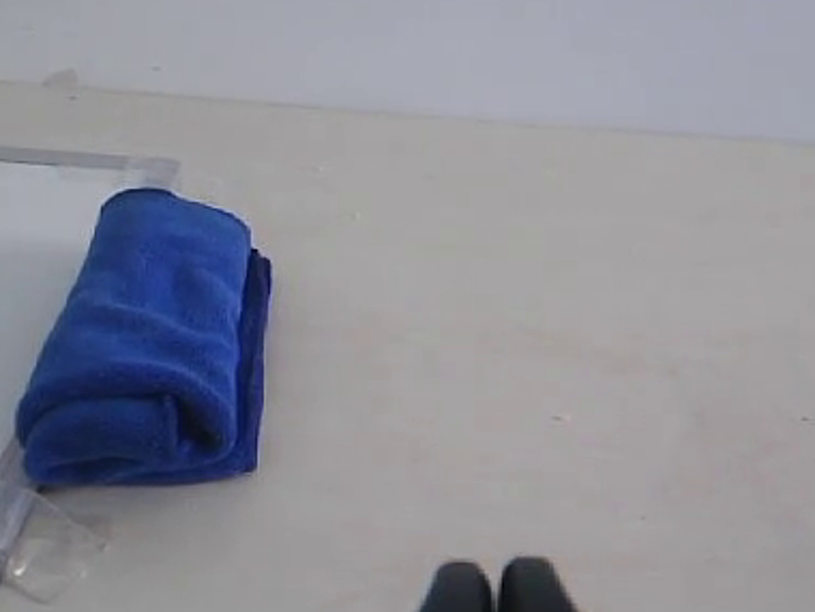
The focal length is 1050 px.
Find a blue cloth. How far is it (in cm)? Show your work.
Location: (149, 376)
Opposite edges: (51, 334), (263, 347)
Span in the image = √((263 - 51)² + (347 - 334)²) = 212 px
True span ≈ 8.0 cm
Distance from the camera = focal length · true span / span in the image = 1050 · 8.0 / 212 = 39.6 cm
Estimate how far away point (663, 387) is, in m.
0.455
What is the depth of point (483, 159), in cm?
62.4
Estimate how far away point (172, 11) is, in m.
0.626
